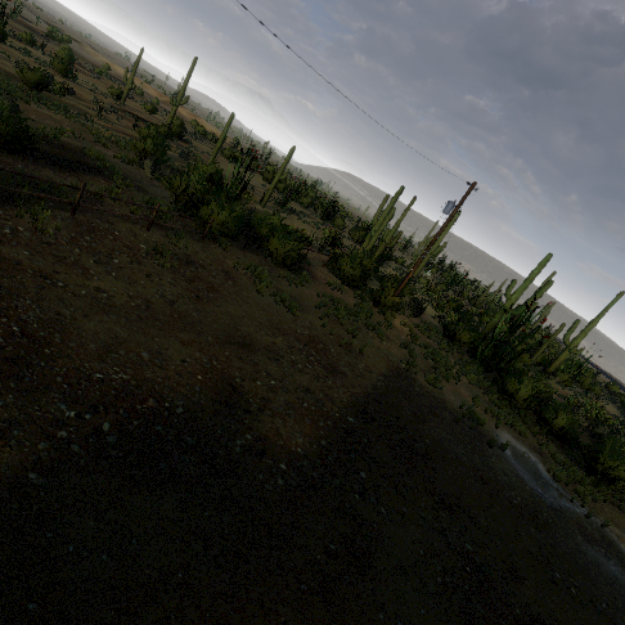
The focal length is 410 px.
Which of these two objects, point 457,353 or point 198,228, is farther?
point 457,353

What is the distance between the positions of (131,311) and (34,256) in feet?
7.34

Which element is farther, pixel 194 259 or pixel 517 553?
pixel 194 259

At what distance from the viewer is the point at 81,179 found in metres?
14.1

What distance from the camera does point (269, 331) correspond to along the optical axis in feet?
38.9

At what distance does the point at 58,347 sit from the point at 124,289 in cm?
301

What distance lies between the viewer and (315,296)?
18128 millimetres

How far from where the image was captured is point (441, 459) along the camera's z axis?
10.8 metres

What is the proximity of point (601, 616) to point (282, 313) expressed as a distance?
10.8m

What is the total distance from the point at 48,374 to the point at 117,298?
323 cm

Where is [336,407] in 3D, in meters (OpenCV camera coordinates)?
(0.57, 2.31, 10.02)

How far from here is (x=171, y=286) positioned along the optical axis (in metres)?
10.7

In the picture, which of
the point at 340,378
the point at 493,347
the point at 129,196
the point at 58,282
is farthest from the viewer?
the point at 493,347

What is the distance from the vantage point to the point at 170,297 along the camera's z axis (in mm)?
10020

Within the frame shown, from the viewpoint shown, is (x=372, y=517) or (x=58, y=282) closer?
(x=372, y=517)

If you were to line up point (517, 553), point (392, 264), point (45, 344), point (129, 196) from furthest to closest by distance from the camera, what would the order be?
point (392, 264)
point (129, 196)
point (517, 553)
point (45, 344)

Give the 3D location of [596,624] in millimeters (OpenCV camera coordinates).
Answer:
(5613, 6189, 8272)

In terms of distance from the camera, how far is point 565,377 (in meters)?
39.6

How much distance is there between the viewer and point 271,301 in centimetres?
1417

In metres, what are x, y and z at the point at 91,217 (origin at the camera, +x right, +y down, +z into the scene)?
(-6.31, -2.70, 11.56)

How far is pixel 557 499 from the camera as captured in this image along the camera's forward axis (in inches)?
529

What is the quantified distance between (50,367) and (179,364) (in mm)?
2284

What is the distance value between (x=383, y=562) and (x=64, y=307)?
6821 millimetres
